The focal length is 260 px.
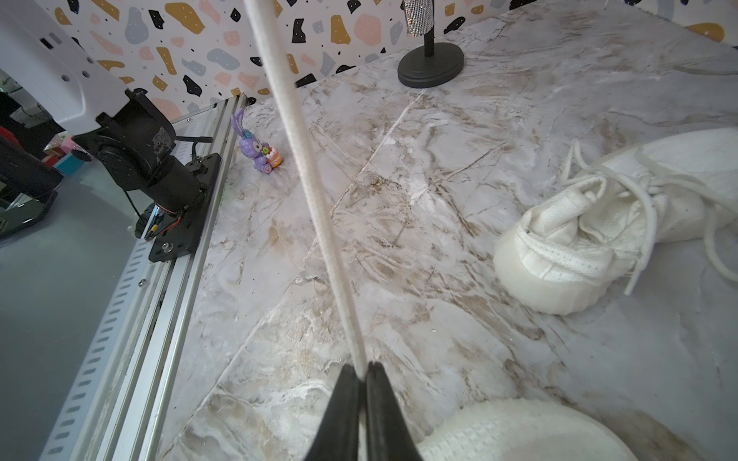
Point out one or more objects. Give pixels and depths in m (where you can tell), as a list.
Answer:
- purple bunny toy [260,151]: 0.398 m
- black round-footed stand [431,67]: 0.428 m
- white lace [310,191]

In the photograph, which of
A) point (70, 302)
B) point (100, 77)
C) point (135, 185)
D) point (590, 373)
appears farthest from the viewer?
point (70, 302)

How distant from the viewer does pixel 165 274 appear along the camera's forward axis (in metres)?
0.348

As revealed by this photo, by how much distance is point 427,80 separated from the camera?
0.421 m

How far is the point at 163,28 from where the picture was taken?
0.504 m

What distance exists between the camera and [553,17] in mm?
449

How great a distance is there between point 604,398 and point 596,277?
0.081 metres

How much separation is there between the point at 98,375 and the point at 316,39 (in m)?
0.621

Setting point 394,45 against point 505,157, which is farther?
point 394,45

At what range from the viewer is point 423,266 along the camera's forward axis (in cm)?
26.2

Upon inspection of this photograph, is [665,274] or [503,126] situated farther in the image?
[503,126]

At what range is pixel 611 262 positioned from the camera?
170mm

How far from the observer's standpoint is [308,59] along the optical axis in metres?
0.574

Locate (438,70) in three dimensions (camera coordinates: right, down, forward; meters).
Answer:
(0.122, -0.241, 0.421)

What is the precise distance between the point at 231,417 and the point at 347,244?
0.185m

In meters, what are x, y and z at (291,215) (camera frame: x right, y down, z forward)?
(-0.096, -0.017, 0.348)

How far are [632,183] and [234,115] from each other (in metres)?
0.416

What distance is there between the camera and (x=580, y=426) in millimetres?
150
